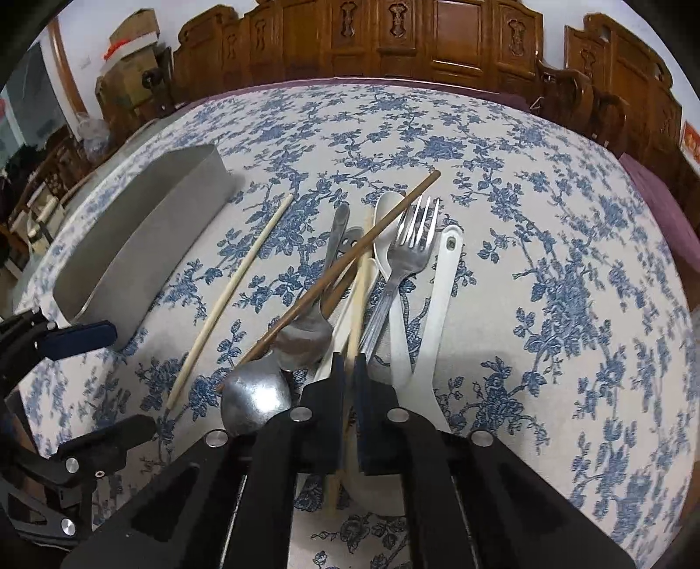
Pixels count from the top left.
<question>Need depth of the surface at (297, 384) from the camera. [inches] Round it. Spell it out.</question>
<answer>Six inches.</answer>
<question>how much farther is the surface at (211, 266) compared to the surface at (288, 338)
[inches] Round it. Spell it out.</question>
<answer>Two inches.</answer>
<question>Please tell me the depth of the surface at (432, 357) as seen from the camera. [inches] Round it. Spell it out.</question>
<answer>Six inches.</answer>
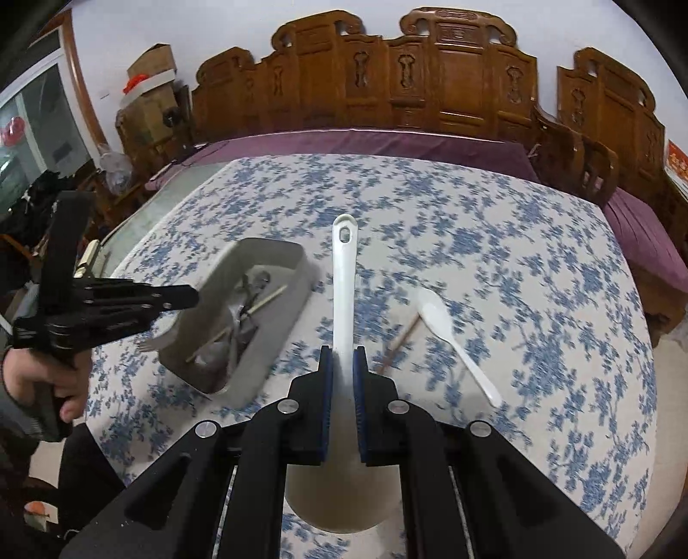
<question>Need depth of the surface at (362, 300) from the camera. [inches] Round it. Spell it out.</question>
<answer>Thirteen inches.</answer>
<question>how much farther is the surface at (513, 194) compared to the surface at (455, 305)
[inches] Round it. Spell it out.</question>
<answer>Five inches.</answer>
<question>Please tell me the depth of the surface at (291, 123) as seen from the camera. [inches] Round it. Spell it out.</question>
<answer>Forty-eight inches.</answer>
